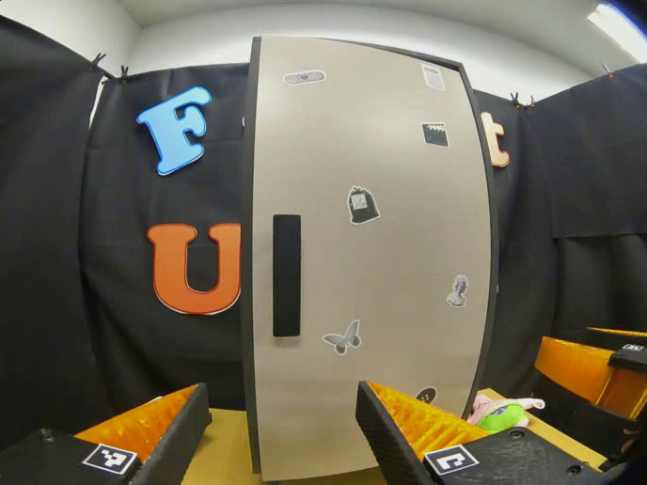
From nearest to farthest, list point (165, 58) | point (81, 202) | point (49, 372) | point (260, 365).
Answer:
point (260, 365) → point (49, 372) → point (81, 202) → point (165, 58)

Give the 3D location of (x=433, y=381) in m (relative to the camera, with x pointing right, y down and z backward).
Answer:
(0.174, 0.234, -0.391)

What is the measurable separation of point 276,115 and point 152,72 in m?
0.883

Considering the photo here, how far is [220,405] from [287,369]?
596 mm

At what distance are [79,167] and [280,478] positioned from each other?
1.037 meters

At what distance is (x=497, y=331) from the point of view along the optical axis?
2.853 feet

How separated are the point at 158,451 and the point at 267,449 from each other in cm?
39.6

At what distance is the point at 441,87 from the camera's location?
41.2 centimetres

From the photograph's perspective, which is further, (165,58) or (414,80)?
(165,58)

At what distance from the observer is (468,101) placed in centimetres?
41.9

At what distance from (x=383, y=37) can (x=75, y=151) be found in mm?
1420

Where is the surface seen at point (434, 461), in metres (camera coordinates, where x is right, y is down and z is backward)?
(0.037, 0.074, -0.064)

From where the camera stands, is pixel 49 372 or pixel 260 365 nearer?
pixel 260 365

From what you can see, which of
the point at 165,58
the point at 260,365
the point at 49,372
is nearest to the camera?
the point at 260,365

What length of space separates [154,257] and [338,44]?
2.446ft

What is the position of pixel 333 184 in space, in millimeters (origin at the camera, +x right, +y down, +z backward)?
(13, -83, -375)

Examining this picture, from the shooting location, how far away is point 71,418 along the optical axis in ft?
1.620

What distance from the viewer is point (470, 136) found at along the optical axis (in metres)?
0.413

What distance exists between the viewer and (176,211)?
78.2cm

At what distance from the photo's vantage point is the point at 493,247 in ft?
1.351

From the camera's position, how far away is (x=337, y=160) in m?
0.377

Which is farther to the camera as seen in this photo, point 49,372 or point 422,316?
point 49,372

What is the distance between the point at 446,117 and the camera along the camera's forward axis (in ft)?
1.341
